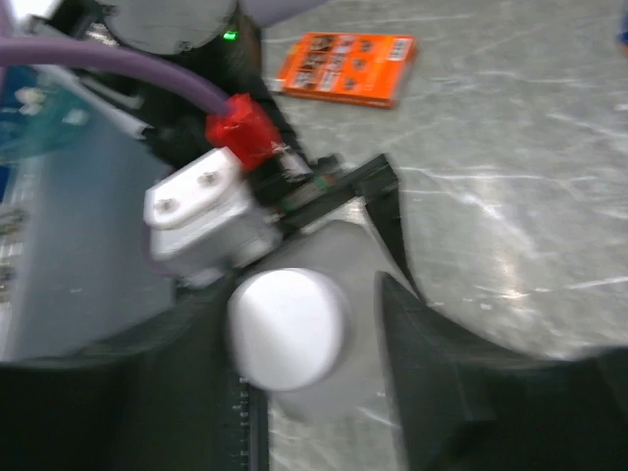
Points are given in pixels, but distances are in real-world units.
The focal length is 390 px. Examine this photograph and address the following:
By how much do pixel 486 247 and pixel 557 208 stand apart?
0.082 meters

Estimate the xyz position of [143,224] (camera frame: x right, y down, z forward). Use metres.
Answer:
(-0.286, -0.015, 0.620)

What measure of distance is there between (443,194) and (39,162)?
2.682 feet

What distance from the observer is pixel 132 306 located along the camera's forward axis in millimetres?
574

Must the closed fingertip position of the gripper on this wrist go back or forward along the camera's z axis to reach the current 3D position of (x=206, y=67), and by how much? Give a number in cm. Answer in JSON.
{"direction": "forward", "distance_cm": 4.3}

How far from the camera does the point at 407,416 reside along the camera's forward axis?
0.093m

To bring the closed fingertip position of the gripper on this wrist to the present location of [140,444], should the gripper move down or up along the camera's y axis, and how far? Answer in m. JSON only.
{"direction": "down", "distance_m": 0.021}

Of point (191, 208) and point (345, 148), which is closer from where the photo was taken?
point (191, 208)

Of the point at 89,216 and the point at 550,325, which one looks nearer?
the point at 550,325

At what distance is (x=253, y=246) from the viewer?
0.146 metres

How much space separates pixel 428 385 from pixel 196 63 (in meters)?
0.182

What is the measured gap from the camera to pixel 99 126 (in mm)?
755

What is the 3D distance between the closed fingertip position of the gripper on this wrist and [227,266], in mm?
31

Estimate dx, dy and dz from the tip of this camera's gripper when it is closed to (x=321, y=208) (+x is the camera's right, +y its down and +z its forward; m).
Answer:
(0.005, -0.030, 0.025)

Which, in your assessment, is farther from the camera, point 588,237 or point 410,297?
point 588,237

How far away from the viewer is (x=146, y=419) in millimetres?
71

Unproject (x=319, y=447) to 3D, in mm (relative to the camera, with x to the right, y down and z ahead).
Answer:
(-2, 232, 414)

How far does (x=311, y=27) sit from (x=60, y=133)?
560 millimetres

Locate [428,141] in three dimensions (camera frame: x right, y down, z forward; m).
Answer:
(0.133, -0.113, 0.478)

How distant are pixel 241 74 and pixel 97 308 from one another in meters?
0.545

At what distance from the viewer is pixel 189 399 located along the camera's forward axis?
9.3cm

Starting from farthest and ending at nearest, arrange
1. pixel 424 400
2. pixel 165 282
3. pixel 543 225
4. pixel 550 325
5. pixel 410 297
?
1. pixel 165 282
2. pixel 543 225
3. pixel 550 325
4. pixel 410 297
5. pixel 424 400

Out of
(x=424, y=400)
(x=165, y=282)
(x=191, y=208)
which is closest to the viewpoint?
(x=424, y=400)

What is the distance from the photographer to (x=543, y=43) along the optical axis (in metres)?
0.461

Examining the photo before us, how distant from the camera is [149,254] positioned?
59.5 cm

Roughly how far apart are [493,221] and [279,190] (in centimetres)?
33.9

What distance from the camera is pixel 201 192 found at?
0.469 ft
